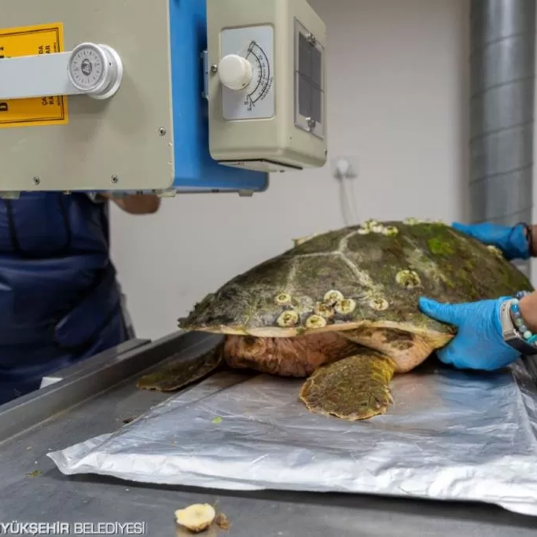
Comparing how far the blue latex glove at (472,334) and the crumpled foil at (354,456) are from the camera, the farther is the blue latex glove.
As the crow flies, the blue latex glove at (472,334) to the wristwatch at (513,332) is 0.054 meters.
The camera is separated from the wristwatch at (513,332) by 0.761 meters.
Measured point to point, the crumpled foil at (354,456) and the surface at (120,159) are 0.323 meters apart.
